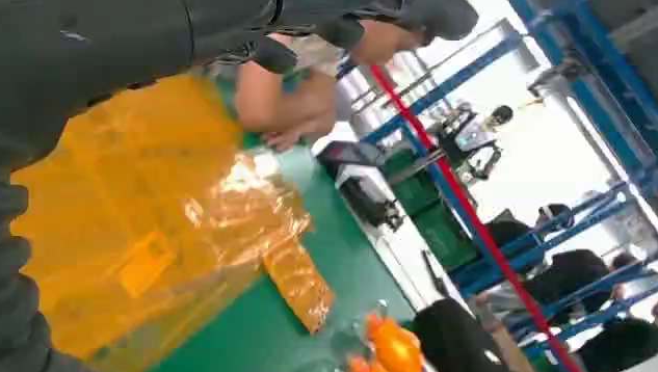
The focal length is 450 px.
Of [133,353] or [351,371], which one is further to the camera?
[351,371]

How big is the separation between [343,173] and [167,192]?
66.9cm

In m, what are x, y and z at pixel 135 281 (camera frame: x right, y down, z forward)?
(-0.170, 0.083, 0.400)

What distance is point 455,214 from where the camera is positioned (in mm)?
2970

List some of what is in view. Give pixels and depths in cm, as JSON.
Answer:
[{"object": "yellow sheet", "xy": [143, 217], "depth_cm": 46.0}]

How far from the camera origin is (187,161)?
605mm

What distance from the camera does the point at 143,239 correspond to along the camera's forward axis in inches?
17.31

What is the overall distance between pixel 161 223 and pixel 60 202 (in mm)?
108

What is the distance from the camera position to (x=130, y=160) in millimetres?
504

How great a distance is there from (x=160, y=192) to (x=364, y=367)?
0.348 meters

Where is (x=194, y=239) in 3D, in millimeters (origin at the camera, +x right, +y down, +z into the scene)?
(-149, 59, 505)

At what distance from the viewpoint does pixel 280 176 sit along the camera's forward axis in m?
0.857

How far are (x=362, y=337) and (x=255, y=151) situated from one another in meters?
0.378

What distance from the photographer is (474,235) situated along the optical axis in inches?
116.89

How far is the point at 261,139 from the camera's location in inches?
35.56

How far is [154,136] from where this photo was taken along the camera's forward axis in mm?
578
